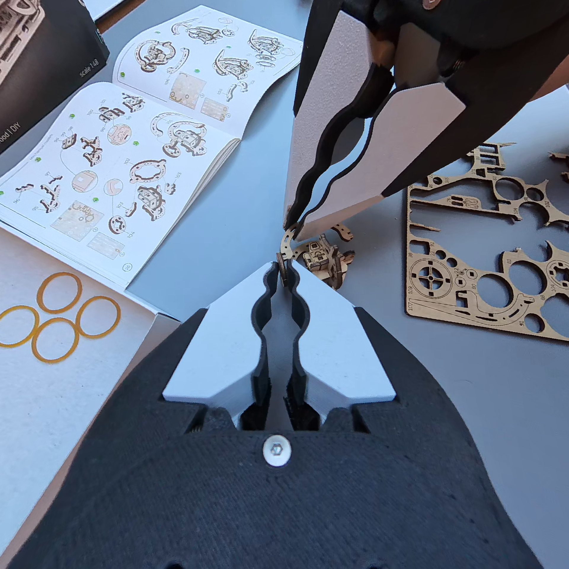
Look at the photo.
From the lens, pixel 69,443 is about 0.13 m away.
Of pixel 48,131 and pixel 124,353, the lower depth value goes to pixel 124,353.
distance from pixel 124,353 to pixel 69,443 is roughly 0.05 m
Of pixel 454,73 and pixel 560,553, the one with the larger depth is pixel 560,553.
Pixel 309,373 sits 0.07 m from the camera.
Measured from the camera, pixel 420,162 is 0.10 m away.
